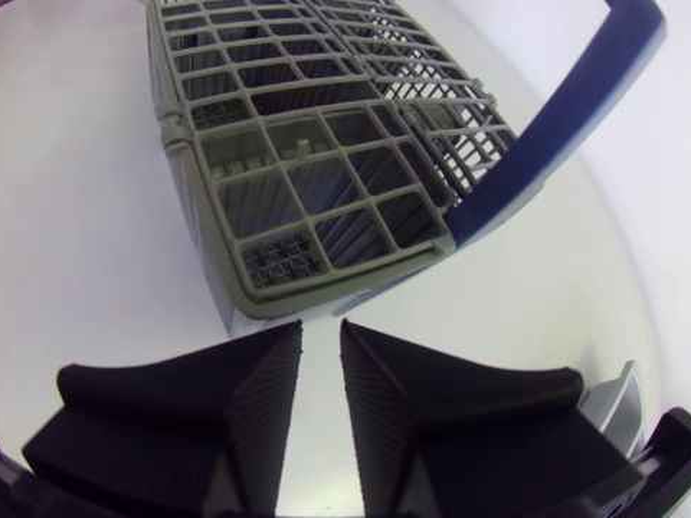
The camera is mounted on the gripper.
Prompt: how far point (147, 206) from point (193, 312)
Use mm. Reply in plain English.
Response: About 76 mm.

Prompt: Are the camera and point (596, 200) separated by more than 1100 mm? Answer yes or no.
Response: no

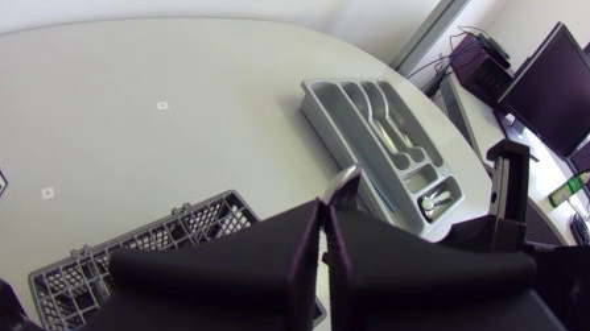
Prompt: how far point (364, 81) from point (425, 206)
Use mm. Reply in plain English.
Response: About 310 mm.

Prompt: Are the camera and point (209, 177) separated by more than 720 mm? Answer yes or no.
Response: no

